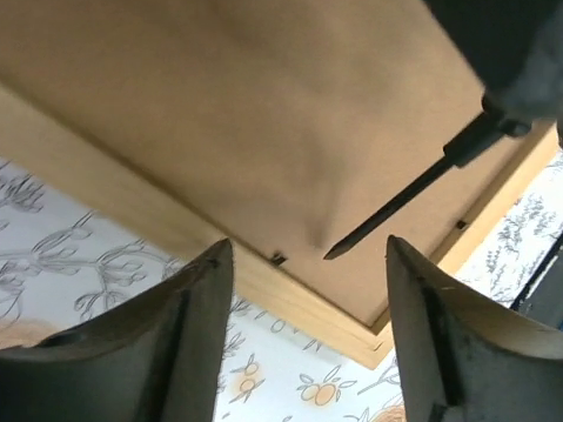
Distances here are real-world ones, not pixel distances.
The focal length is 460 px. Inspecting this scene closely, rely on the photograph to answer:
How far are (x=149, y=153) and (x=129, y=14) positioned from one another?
0.133 ft

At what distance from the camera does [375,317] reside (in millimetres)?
216

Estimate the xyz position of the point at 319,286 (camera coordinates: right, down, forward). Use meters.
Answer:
(0.016, 0.032, 0.195)

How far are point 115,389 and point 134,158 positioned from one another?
0.093 metres

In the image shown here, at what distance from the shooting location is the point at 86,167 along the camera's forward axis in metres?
0.139

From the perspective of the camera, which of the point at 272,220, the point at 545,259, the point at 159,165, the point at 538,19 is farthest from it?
the point at 545,259

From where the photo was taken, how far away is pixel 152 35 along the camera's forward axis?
133 mm

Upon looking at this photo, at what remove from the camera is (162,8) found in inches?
5.16

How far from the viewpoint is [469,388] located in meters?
0.074

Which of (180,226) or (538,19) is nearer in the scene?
(538,19)

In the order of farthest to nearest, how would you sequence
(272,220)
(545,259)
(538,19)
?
(545,259) > (272,220) > (538,19)

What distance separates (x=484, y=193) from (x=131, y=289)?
0.159 meters

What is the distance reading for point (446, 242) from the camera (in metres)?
0.211

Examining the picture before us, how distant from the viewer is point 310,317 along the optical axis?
19.4 cm

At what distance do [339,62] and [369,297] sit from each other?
10.6 cm

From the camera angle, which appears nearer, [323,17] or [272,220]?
[323,17]

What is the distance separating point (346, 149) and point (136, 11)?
85 mm

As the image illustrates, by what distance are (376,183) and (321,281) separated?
0.154 feet

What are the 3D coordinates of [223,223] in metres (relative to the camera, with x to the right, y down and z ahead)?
(-0.020, 0.004, 0.167)

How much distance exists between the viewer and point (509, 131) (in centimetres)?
11.6

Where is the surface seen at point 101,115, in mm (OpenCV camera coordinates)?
(-52, -28, 137)

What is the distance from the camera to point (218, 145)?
0.154 metres

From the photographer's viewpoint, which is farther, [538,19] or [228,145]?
[228,145]
